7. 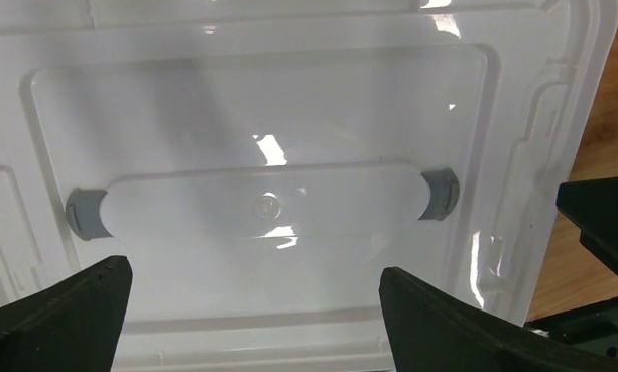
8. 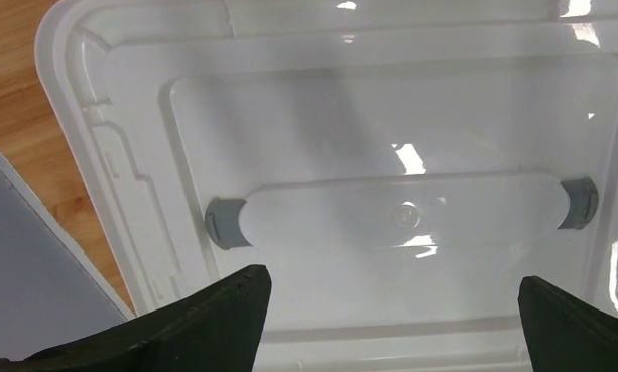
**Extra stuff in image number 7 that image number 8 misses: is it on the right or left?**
right

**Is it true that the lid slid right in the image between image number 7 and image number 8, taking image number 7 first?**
yes

